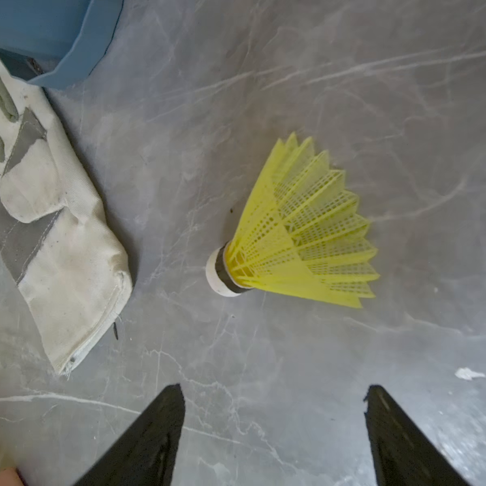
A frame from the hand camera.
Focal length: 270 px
**From the camera's view, which way should the neon yellow shuttlecock be slid if it is meant to get closer to the soiled white-and-grey work glove sideways: left or right?**
left

**Sweeping the soiled white-and-grey work glove away from the neon yellow shuttlecock means moving it which way in the image, right or left?**
left

